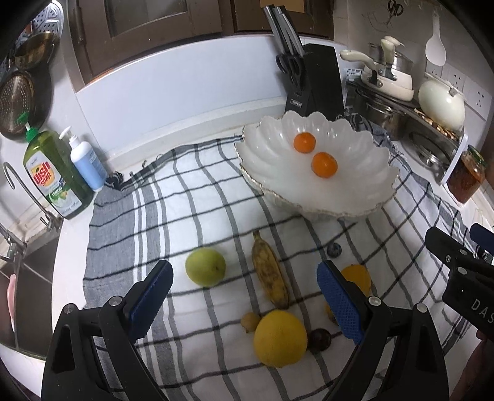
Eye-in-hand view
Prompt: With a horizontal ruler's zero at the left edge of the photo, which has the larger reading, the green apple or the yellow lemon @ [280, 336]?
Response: the yellow lemon

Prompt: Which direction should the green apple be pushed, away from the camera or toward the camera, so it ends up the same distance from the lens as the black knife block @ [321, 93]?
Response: away from the camera

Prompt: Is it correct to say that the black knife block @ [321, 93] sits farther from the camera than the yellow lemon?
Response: yes

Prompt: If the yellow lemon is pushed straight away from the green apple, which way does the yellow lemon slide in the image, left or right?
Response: right

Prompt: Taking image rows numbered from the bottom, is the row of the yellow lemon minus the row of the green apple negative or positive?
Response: negative

